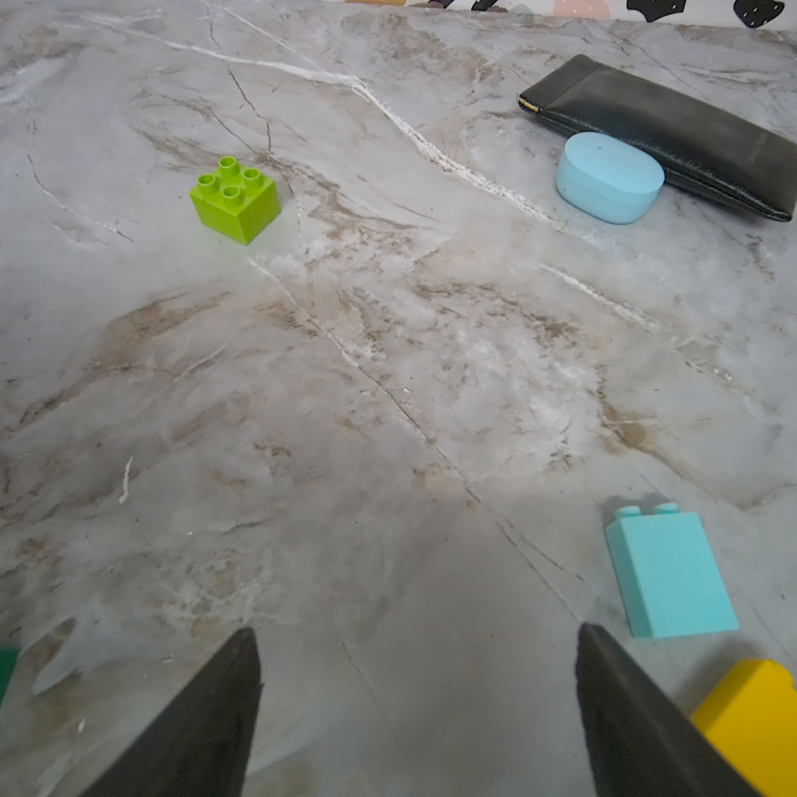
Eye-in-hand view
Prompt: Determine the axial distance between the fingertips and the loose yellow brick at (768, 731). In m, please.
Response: 0.021m.

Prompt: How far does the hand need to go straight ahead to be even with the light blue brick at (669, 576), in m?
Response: 0.055m.

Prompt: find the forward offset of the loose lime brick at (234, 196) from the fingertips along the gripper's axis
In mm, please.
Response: 181mm.

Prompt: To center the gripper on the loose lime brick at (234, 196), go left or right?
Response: Left.

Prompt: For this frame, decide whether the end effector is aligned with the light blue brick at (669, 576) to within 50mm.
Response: No.

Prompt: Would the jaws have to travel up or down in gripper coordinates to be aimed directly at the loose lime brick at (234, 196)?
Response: Up.

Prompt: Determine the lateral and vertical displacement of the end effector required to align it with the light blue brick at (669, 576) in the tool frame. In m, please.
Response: 0.089m to the right, 0.038m down.

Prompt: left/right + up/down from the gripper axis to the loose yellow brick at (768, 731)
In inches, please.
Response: 4.3in to the right, 2.5in down.

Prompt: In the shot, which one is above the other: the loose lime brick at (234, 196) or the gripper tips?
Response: The loose lime brick at (234, 196).

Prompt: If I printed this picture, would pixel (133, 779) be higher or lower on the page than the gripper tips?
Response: Lower.

